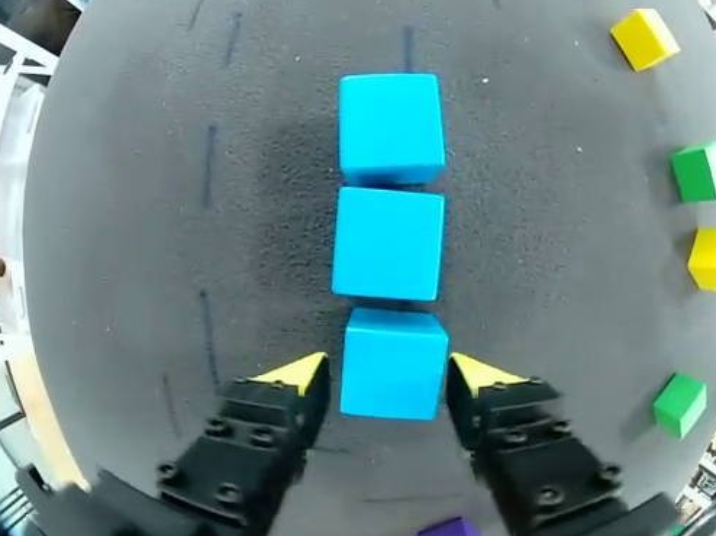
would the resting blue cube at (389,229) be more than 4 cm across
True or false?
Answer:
false
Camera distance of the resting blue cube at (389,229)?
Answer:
8.2 cm
